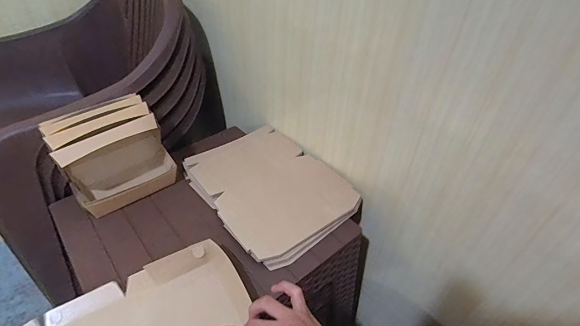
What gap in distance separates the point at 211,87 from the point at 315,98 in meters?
0.384

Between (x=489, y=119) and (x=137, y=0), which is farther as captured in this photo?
(x=137, y=0)

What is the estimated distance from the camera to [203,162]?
0.746 meters

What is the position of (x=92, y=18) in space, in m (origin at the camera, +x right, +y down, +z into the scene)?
(-0.591, -0.431, 1.012)

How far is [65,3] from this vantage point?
108.8 cm

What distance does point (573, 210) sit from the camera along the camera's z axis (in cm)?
41.8

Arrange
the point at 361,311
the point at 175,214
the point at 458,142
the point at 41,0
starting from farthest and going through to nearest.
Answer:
the point at 41,0
the point at 361,311
the point at 175,214
the point at 458,142

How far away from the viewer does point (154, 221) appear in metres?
0.649

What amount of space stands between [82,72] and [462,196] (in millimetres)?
1124

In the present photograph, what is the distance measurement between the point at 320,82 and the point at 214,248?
36.7 cm

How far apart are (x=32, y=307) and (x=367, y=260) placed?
1107 mm

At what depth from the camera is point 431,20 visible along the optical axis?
439 mm

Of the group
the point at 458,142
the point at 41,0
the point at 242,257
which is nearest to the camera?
the point at 458,142

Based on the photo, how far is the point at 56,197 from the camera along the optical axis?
70.2cm

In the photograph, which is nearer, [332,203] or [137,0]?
[332,203]

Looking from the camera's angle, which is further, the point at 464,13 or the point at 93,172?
the point at 93,172

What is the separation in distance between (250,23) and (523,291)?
715mm

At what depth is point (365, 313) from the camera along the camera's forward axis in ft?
2.889

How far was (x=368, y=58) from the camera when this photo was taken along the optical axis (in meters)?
0.556

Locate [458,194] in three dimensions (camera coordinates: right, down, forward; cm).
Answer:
(26.5, 4.9, 53.2)

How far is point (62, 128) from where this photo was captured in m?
0.619

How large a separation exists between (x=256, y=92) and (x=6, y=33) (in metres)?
0.819

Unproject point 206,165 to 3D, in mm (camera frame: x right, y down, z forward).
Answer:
(-183, 5, 737)
